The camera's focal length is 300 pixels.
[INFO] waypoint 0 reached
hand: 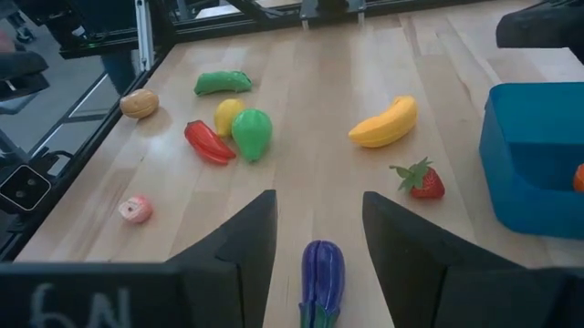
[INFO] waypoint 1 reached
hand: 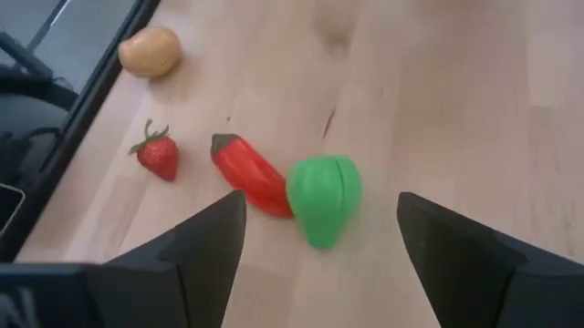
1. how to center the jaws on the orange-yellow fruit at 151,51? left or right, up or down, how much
5.5in left and 2.2in up
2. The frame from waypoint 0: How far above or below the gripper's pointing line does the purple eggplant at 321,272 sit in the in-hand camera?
3.9in down
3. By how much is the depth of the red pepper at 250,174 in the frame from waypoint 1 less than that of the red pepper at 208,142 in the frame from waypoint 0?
6.2in
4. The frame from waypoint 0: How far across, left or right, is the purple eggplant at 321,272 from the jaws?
0.5in right
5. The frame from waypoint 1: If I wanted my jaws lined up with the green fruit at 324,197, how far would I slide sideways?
0.4in right
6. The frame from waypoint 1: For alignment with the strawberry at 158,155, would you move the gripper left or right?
Left
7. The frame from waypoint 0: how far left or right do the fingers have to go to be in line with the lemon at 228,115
3.7in left
